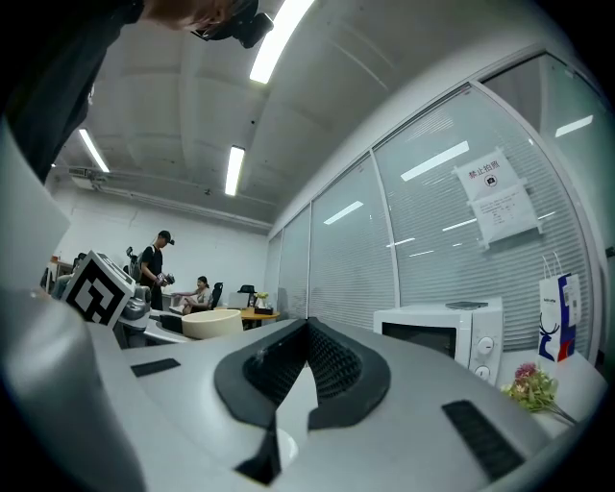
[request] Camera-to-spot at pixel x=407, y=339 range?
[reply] 0.36 m
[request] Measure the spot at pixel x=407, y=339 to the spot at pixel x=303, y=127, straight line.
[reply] 2.85 m
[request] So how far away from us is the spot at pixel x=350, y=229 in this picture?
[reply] 1.27 m
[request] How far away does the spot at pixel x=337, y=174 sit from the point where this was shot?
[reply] 1.55 m
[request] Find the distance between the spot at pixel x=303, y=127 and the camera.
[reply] 2.01 m
